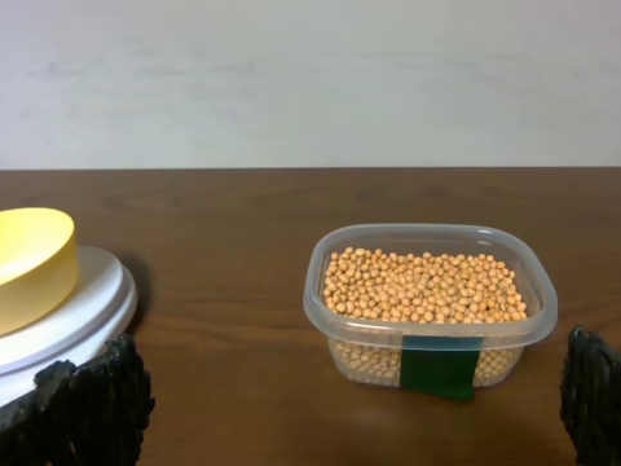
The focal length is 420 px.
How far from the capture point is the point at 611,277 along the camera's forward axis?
353 millimetres

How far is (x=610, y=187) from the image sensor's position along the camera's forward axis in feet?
1.681

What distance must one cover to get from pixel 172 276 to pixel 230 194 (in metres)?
0.172

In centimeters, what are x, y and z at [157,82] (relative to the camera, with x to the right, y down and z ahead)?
(-20.5, -20.3, 58.0)

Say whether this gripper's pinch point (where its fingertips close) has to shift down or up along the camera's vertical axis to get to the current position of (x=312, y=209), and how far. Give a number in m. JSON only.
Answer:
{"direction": "up", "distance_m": 0.063}

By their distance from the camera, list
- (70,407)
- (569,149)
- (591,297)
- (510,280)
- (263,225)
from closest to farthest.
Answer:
(70,407) < (510,280) < (591,297) < (263,225) < (569,149)

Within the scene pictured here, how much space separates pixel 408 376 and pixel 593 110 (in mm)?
504

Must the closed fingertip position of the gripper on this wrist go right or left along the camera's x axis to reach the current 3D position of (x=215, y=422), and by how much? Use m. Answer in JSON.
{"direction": "left", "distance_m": 0.069}

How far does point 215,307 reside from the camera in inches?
14.65

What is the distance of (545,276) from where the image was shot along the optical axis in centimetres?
26.2

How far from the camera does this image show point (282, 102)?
0.579 meters

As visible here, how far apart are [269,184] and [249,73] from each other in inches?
5.85

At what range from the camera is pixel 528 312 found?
254 millimetres

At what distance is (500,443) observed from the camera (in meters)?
0.242

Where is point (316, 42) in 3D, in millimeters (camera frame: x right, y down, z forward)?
(8, -244, 535)

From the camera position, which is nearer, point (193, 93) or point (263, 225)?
point (263, 225)

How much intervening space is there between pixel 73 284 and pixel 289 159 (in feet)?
1.170

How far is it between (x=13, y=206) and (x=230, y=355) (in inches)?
17.43

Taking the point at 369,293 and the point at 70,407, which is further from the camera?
the point at 369,293

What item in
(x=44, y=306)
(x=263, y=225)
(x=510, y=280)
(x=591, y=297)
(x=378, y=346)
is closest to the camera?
(x=378, y=346)

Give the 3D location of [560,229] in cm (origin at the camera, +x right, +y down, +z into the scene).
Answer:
(26.9, -0.4, 42.9)

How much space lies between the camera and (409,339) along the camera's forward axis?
23.8 cm

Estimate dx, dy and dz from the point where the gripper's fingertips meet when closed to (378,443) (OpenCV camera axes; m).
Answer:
(0.033, 0.093, 0.156)

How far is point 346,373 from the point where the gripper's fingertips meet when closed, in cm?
20.3

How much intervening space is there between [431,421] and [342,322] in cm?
8.9

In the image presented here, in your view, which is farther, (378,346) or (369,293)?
(369,293)

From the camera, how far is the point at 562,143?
1.887ft
